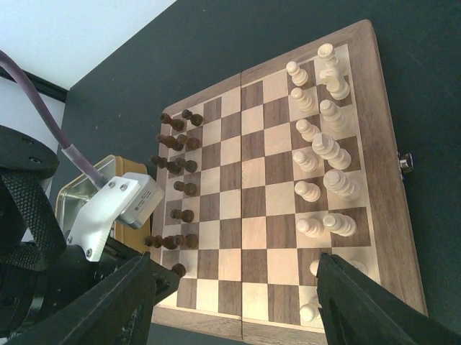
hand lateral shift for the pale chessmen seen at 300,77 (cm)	6.4 to the right
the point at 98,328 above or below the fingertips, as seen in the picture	below
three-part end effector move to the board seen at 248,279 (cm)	1.5 to the right; 13.4 down; 12.2 forward
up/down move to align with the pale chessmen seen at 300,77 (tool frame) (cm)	3.6 up
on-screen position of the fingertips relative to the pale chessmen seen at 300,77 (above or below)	below
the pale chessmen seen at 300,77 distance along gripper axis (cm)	21.9
